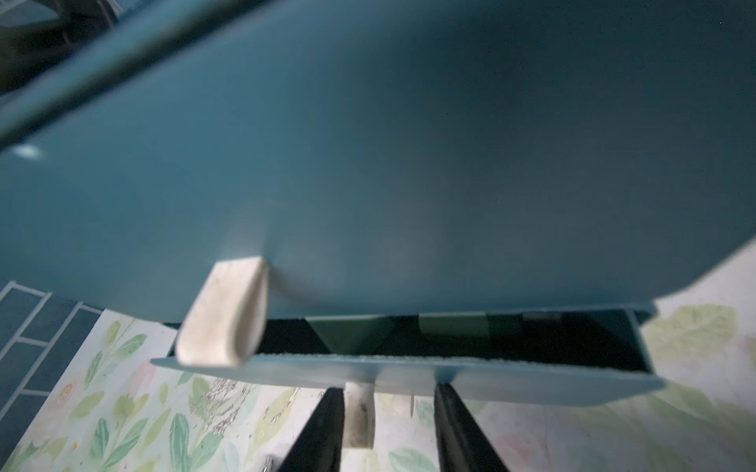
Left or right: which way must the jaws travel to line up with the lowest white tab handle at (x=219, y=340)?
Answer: Left
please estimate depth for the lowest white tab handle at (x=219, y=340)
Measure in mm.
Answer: About 49 mm
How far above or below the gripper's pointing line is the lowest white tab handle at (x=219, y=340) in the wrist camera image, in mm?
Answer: Up by 51 mm
